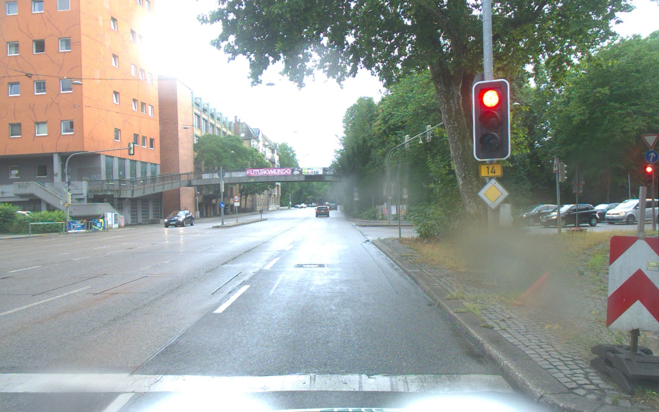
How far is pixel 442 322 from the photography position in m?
7.48

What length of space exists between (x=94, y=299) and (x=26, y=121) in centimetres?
5452

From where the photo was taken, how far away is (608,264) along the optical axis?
13.0 meters

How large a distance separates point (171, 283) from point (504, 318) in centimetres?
702

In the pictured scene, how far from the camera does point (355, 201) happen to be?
6936cm

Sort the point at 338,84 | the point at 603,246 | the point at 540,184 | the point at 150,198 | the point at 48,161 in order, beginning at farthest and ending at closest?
1. the point at 150,198
2. the point at 540,184
3. the point at 48,161
4. the point at 338,84
5. the point at 603,246

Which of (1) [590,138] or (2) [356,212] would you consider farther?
(2) [356,212]

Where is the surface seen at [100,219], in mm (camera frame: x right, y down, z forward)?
(-19778, 1398, 46784)

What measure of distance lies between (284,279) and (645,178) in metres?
60.1

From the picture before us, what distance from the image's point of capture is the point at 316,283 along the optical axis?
11.1 metres

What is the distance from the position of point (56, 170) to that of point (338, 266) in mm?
49955

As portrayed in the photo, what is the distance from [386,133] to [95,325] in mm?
63333

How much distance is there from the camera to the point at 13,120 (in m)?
56.2

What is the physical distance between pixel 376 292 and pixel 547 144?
199 ft

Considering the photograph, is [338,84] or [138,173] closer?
[338,84]

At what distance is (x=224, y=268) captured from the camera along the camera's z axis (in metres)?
14.2

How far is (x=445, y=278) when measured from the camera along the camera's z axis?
10590 mm

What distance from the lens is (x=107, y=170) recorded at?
194ft

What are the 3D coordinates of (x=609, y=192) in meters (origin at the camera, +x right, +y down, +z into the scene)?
(31.24, -1.10, 63.03)

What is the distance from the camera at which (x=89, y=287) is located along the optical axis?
11.1m

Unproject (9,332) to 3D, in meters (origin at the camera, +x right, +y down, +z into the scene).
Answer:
(-4.01, 1.53, 6.84)

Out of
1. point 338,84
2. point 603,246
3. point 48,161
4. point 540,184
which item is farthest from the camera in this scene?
point 540,184

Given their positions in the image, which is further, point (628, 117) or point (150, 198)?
point (150, 198)
